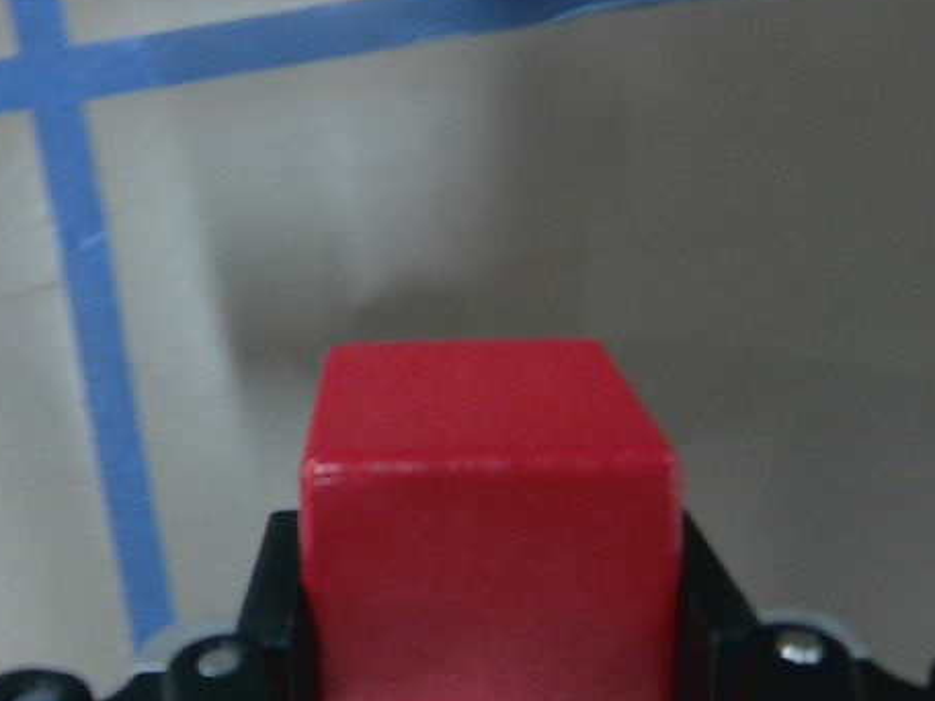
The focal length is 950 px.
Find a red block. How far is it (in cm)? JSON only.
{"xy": [493, 501], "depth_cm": 12.3}
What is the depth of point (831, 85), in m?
0.176
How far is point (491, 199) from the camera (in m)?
0.181
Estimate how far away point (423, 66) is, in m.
0.177
